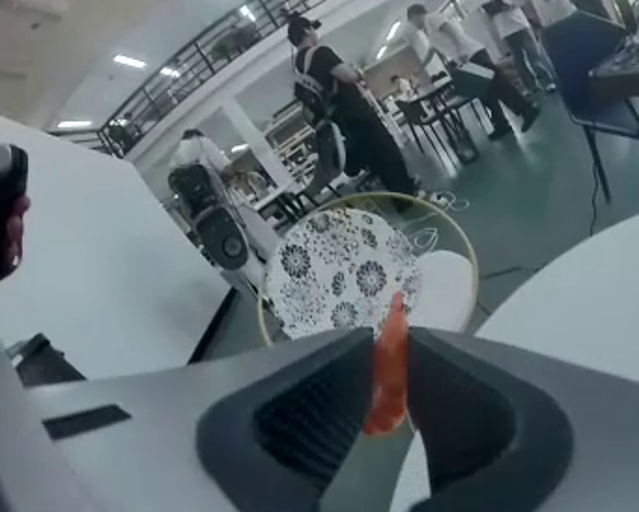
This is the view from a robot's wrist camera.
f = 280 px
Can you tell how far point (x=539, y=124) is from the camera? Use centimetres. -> ~177.1 centimetres
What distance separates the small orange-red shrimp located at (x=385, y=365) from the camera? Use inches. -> ~4.6 inches
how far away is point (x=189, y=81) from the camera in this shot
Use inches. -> ~166.1 inches
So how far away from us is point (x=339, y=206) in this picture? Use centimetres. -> ~82.5 centimetres
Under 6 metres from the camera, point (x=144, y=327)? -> Yes
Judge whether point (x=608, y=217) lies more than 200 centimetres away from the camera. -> No
